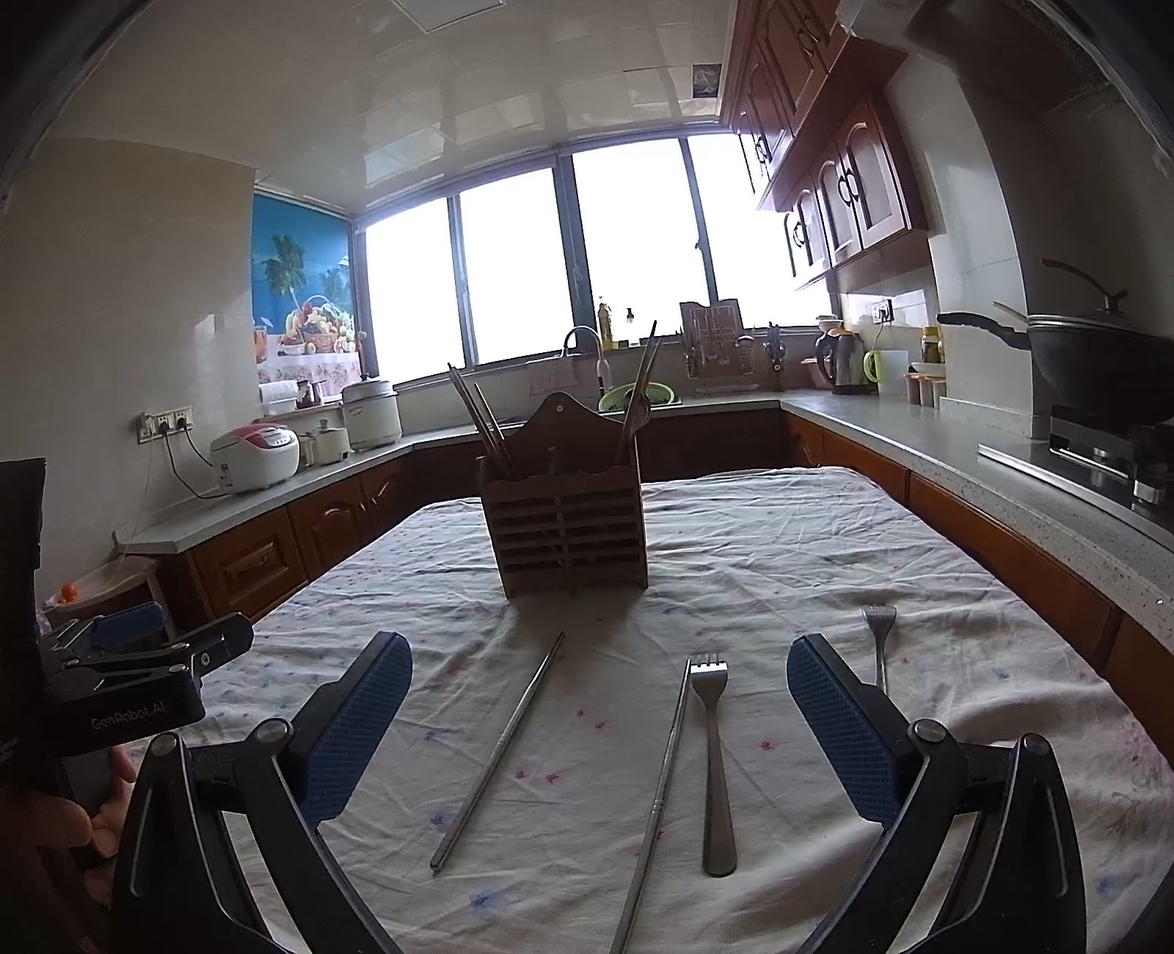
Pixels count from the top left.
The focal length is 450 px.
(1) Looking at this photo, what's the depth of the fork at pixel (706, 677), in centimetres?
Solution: Estimated at 25.8 centimetres.
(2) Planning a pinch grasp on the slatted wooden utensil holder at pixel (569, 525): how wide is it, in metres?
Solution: About 0.145 metres, judging by the image.
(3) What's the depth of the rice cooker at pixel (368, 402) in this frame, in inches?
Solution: Looks like 69.2 inches.
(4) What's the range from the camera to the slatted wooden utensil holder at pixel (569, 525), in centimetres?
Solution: Depth: 40.9 centimetres.
